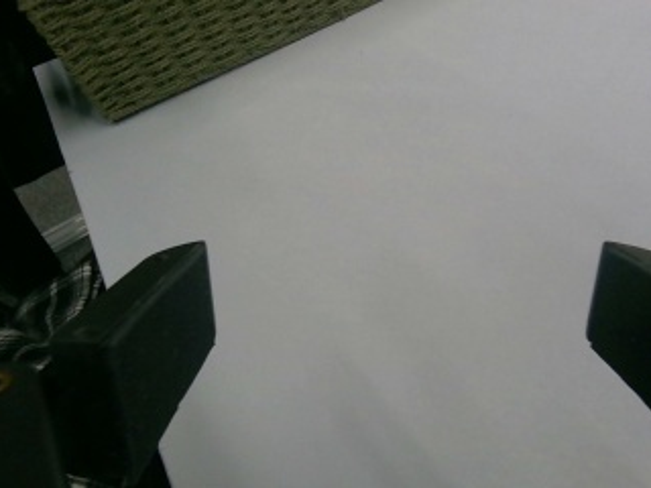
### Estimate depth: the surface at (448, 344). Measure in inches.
Roughly 9.0 inches.

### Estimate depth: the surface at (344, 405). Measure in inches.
Roughly 8.8 inches.

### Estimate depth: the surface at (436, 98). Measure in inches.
Roughly 13.4 inches.

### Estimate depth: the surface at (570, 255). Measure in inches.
Roughly 9.6 inches.

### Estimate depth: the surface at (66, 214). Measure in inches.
Roughly 48.3 inches.

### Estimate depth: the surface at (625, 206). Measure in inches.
Roughly 10.0 inches.

